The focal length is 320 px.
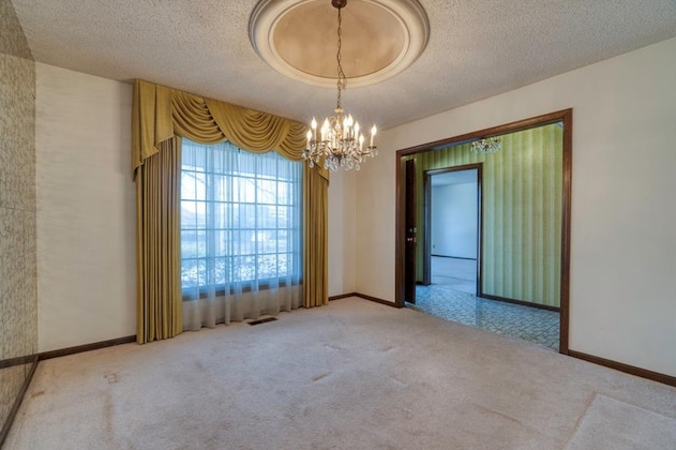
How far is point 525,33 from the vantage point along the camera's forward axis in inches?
95.2

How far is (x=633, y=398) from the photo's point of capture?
2270 millimetres

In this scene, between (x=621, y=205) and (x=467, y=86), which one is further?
(x=467, y=86)

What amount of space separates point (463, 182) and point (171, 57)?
9675 mm

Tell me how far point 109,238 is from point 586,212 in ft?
15.1

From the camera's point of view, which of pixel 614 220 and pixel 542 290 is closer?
pixel 614 220

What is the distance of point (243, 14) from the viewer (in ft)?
7.20

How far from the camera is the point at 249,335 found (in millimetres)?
3473

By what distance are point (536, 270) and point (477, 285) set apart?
0.97m

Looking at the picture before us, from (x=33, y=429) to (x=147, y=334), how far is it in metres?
1.39

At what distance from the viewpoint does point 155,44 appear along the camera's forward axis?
101 inches

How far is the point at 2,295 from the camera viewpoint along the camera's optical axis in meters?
1.90

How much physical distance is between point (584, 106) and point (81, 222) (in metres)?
4.86

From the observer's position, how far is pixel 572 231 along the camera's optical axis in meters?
3.01

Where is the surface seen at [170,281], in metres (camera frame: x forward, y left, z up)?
(3.41, 1.81, -0.61)

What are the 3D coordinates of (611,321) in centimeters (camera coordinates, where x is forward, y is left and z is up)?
(279, -239, -85)

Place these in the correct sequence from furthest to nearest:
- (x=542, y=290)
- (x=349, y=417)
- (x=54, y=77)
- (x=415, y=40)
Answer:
(x=542, y=290) → (x=54, y=77) → (x=415, y=40) → (x=349, y=417)

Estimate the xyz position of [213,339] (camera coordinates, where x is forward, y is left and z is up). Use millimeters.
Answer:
(3368, 1325, -1218)

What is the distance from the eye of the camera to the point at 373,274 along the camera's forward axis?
5074mm

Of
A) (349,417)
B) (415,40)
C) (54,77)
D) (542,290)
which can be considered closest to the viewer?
(349,417)

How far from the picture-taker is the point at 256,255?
413 centimetres

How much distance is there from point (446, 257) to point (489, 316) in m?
7.58
